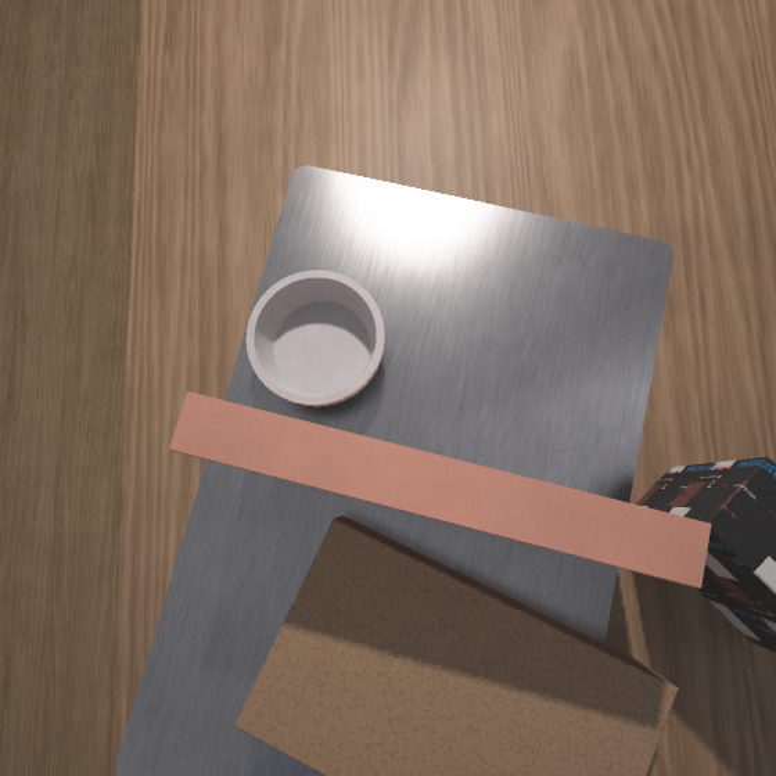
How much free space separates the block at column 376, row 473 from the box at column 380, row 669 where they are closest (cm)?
Approximately 1.5 centimeters.

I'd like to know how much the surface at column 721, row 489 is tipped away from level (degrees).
Approximately 90°.

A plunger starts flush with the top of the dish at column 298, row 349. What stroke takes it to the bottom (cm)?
Approximately 2.8 centimeters.

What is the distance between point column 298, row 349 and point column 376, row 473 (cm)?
Approximately 15.4 centimeters.

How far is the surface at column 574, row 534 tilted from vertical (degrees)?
Approximately 90°.

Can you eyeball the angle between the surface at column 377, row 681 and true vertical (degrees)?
Approximately 90°.

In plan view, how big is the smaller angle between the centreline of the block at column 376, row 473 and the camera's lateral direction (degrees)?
Approximately 14°.

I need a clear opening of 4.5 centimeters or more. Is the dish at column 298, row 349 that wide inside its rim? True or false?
True.

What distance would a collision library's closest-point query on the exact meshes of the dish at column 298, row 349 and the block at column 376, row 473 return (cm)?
Approximately 1.6 centimeters.

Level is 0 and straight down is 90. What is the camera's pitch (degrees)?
Approximately 80°.

